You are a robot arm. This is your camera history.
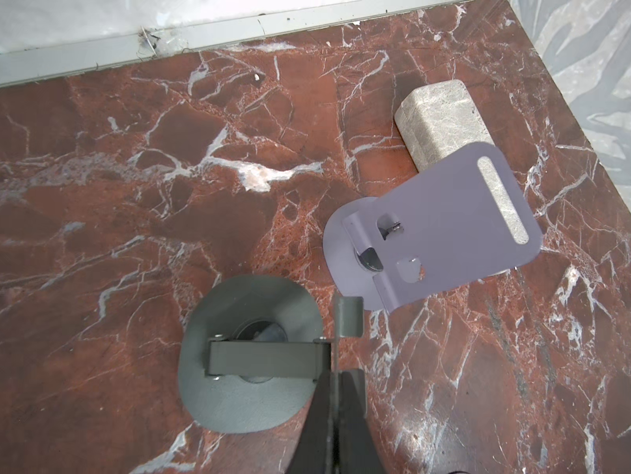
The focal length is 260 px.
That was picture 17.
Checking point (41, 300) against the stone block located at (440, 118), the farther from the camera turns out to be the stone block located at (440, 118).
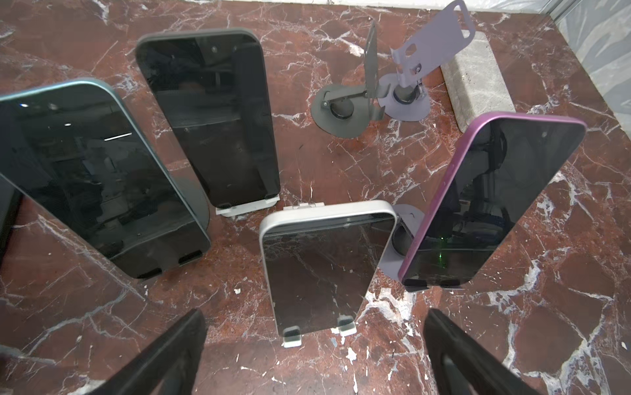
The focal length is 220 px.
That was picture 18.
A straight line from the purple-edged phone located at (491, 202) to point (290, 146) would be 8.4 inches long.
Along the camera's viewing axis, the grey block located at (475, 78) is 12.4 inches out.
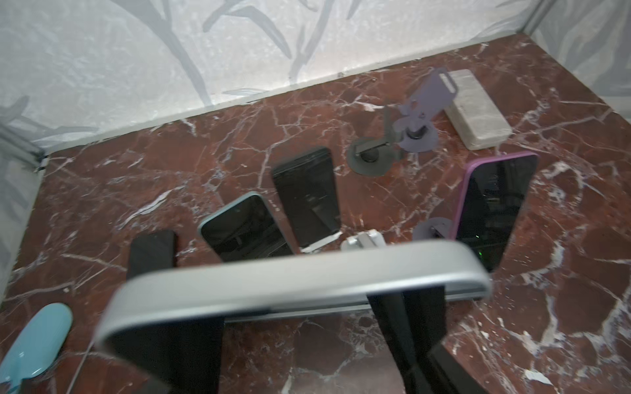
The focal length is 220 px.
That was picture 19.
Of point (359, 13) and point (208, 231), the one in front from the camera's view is point (208, 231).
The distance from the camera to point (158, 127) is 18.6 inches.
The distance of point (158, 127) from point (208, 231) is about 15.1 inches.
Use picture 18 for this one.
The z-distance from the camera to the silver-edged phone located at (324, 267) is 5.1 inches.
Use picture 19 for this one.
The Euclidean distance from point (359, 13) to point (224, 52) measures 11.0 inches.
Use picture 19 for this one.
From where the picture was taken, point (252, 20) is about 16.1 inches away.
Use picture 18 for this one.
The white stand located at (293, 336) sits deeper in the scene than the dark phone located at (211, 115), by 1.6 inches.
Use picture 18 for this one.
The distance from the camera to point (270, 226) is 4.0 inches.
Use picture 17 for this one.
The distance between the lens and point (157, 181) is 7.1 inches.
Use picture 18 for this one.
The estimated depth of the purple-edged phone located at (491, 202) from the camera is 5.9 inches.
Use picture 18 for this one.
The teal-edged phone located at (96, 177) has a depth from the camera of 5.5 inches.
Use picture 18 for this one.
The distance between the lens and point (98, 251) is 6.6 inches.
